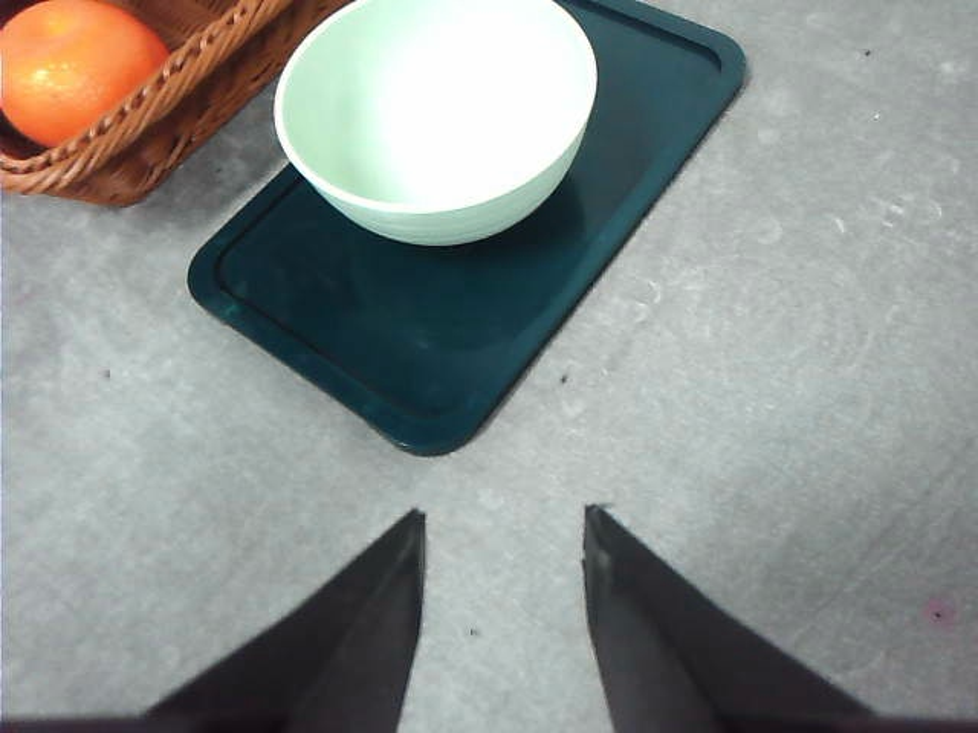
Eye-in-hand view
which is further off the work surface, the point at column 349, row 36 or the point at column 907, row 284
The point at column 349, row 36 is higher.
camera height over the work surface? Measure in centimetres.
It's 26.9 cm up.
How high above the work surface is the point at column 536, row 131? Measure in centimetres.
It's 2.3 cm up.
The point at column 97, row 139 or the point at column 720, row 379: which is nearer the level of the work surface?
It's the point at column 720, row 379.
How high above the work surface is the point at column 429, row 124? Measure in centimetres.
Its height is 1.7 cm.
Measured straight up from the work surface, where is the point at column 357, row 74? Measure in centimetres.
It's 4.2 cm up.
